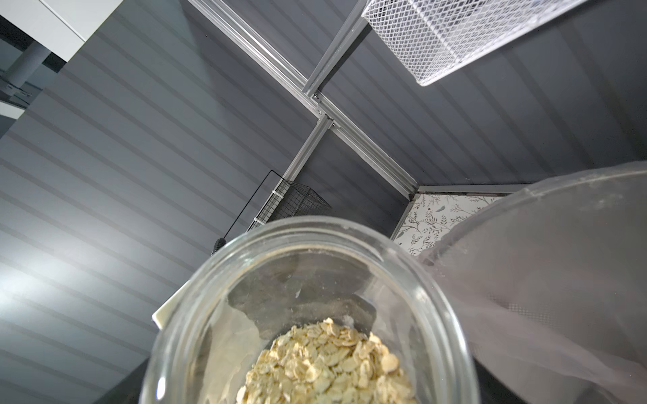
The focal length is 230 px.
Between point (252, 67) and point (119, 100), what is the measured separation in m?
0.34

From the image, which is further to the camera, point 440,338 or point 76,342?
point 76,342

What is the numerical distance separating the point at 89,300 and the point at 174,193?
0.30 metres

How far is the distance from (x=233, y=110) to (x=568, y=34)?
63.9 cm

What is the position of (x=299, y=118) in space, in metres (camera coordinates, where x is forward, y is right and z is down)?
(0.687, -0.043, -0.227)

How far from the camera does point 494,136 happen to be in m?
0.43

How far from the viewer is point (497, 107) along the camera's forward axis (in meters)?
0.38

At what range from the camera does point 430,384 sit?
0.07 meters

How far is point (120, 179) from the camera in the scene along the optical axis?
56.0 centimetres

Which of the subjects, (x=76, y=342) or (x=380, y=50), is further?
(x=76, y=342)

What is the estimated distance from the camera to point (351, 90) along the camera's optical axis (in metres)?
0.57

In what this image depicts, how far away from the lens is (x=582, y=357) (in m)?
0.17

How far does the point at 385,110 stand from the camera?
1.835 feet

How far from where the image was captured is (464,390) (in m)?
0.06

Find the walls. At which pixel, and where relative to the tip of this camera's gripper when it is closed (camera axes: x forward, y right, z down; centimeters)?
(140, 140), offset (47.5, -43.8, -18.6)

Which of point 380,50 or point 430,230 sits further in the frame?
point 430,230

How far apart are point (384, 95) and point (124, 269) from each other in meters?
0.74

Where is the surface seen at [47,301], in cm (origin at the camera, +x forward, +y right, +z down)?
(52.6, -61.9, 22.5)
